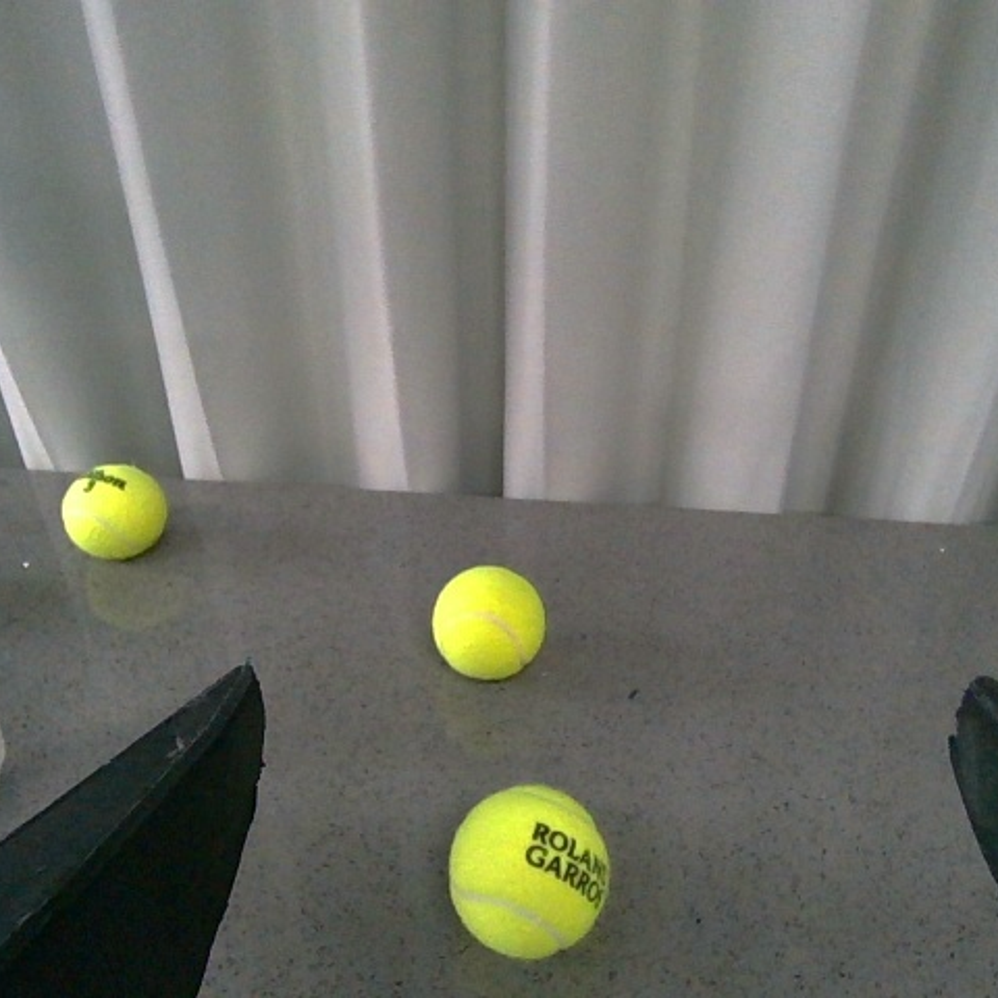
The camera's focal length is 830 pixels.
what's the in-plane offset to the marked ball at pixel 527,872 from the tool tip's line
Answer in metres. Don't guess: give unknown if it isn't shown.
left by 0.008 meters, down by 0.218 meters
